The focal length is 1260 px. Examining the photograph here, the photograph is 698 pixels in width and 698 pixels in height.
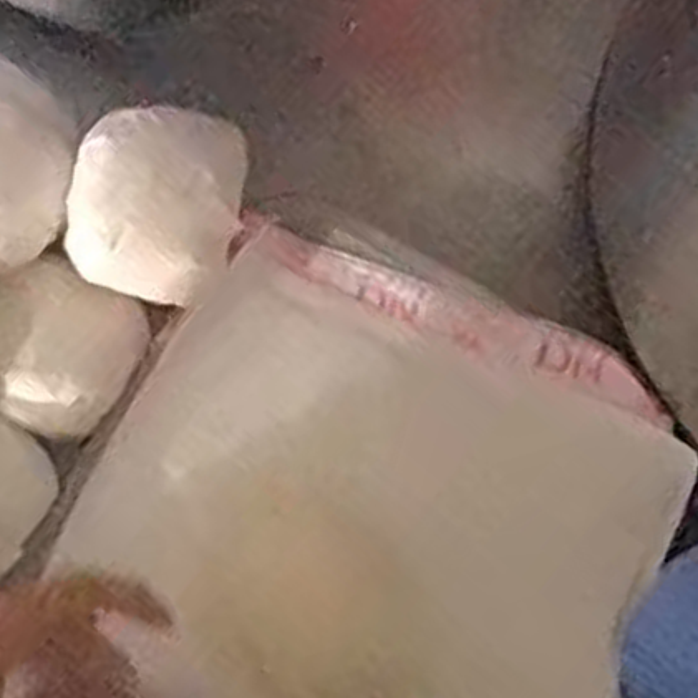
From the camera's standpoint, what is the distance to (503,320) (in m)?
0.600

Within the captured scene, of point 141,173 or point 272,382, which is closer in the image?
point 141,173

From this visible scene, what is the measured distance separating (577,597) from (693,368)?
114 mm

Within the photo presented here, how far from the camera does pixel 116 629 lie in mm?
506

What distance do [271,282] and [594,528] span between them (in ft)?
0.614

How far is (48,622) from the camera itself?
50.0cm

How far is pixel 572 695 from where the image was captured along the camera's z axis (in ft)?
1.776

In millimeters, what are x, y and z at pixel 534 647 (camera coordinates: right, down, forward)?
(78, 125, 551)

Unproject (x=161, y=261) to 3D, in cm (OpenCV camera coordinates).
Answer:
(-8.2, -3.9, 54.9)

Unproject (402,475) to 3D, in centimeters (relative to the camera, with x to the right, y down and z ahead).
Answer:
(2.4, 5.7, 58.8)

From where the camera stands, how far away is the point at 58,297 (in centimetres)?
57.1

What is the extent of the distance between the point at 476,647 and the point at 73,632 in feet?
0.561

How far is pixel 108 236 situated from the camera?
53.6 centimetres

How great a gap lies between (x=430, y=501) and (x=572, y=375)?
88mm

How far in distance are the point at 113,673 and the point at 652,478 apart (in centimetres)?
24.4

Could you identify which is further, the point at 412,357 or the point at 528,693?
the point at 412,357

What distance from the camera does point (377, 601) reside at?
569 mm

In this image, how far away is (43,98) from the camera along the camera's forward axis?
548 millimetres

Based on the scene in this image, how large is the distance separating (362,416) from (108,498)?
0.121 meters

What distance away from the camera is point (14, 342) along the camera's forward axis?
0.563 metres
